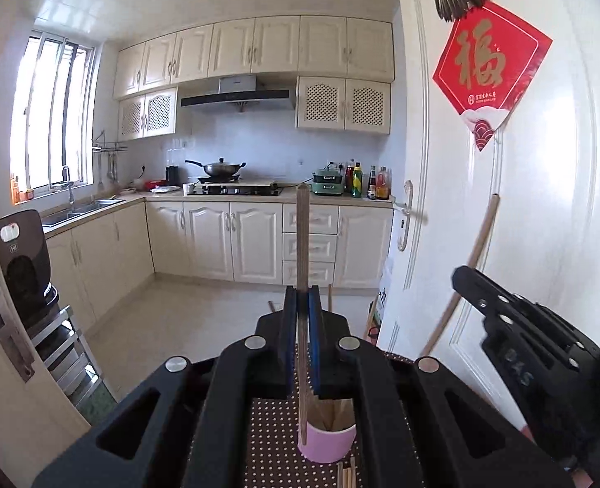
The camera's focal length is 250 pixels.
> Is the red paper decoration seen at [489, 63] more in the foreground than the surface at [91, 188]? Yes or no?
Yes.
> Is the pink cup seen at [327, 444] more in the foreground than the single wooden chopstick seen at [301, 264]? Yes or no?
No.
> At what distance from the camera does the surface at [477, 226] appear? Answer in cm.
Around 43.1 centimetres.
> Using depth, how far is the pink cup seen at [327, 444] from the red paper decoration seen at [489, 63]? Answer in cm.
Around 66.4 centimetres.
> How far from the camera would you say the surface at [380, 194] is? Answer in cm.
Around 164.4 centimetres.
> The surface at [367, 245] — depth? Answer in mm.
Around 1668 millimetres.
